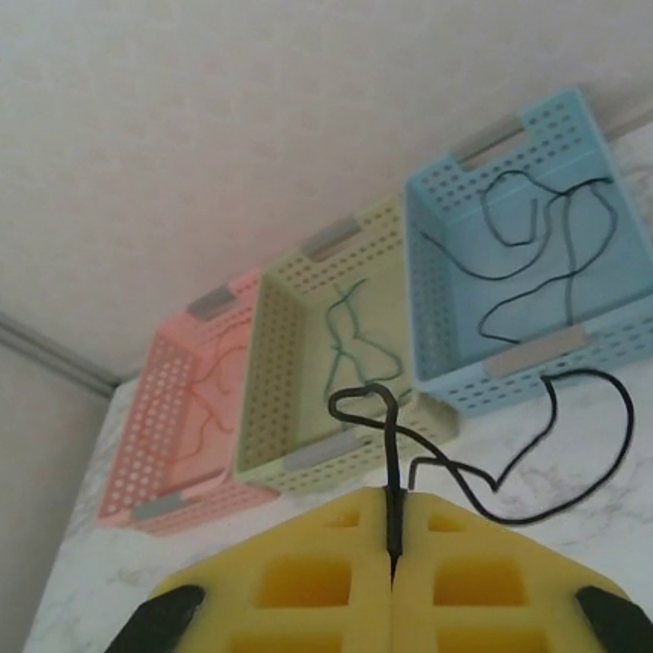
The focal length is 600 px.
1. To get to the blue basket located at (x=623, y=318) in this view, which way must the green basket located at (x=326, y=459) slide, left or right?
Right.
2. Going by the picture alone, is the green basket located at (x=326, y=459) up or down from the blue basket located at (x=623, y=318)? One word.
Down.
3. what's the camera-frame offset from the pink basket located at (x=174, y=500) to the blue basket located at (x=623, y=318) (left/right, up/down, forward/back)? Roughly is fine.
Right 15 in / up 7 in / back 7 in.
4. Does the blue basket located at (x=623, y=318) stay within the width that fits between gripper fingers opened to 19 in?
Yes.
